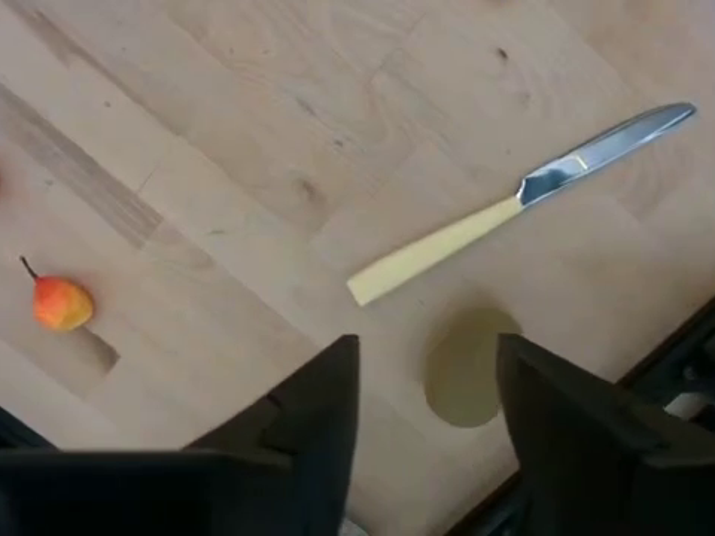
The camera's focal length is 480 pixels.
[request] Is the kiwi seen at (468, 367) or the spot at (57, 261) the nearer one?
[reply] The kiwi seen at (468, 367)
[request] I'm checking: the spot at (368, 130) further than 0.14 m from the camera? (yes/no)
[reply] Yes
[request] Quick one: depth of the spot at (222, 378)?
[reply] Approximately 0.32 m
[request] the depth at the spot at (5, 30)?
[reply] Approximately 0.28 m
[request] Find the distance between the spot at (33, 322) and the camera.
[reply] Approximately 0.32 m
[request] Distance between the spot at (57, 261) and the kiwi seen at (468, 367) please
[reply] Approximately 0.26 m
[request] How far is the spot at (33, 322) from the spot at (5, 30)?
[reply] Approximately 0.18 m
